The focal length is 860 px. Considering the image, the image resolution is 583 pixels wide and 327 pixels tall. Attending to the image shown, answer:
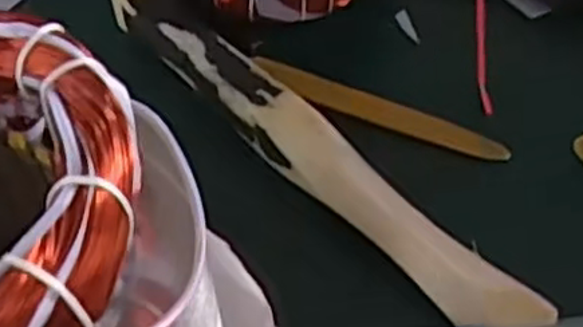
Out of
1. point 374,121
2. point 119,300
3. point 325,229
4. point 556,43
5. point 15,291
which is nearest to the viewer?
point 15,291

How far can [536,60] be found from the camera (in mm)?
540

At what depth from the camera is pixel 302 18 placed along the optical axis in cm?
54.5

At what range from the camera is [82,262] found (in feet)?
0.687

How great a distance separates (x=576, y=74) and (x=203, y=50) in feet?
0.752

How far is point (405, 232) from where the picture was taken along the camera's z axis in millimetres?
403

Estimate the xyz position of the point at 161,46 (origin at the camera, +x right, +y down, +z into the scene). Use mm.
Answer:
(-76, -69, 508)

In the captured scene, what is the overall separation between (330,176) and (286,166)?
31 millimetres

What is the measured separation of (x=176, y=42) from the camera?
0.497m

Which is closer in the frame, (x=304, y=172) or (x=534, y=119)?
(x=304, y=172)

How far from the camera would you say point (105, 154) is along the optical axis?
221 mm

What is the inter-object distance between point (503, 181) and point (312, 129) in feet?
0.545

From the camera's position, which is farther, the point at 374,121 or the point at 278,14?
the point at 278,14

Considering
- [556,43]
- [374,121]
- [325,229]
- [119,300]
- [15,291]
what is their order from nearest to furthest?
[15,291]
[119,300]
[325,229]
[374,121]
[556,43]

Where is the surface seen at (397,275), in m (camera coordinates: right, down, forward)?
(0.050, 0.053, 0.402)

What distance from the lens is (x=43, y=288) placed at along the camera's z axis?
20.1 centimetres

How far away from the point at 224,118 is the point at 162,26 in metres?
0.071

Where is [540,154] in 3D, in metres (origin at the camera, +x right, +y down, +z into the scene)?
(0.156, -0.005, 0.531)

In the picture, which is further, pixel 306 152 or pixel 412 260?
pixel 306 152

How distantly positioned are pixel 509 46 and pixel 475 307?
0.233 metres

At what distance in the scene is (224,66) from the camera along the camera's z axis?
0.480 m

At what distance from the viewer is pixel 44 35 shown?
249 mm

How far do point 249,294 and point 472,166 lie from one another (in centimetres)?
15.3
